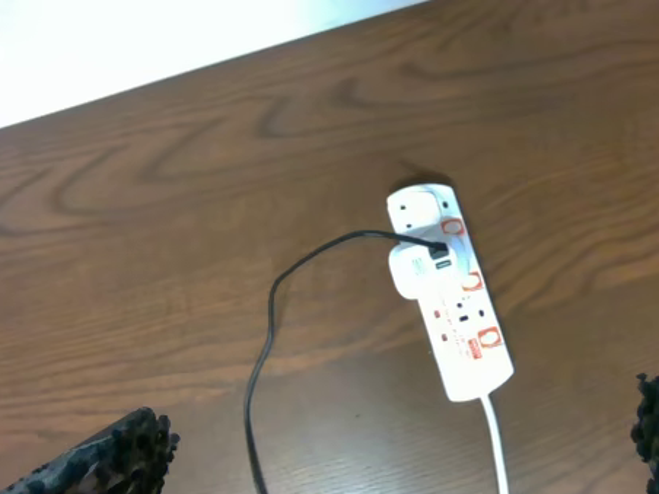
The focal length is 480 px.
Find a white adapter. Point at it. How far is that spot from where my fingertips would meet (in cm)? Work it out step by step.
Where the fingertips would meet: at (382, 433), depth ≈ 9.5 cm
White adapter: at (438, 276), depth ≈ 41.7 cm
Forward = object depth − fingertip depth = 41.7 − 9.5 = 32.2 cm
Right of the fingertips ≈ 4.8 cm
Down from the fingertips ≈ -2.0 cm
Total distance = √(forward² + right² + down²) = √(32.2² + 4.8² + (-2.0)²) = 32.6 cm
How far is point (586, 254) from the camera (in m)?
0.468
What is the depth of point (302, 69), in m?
0.521
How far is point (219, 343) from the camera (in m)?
0.478
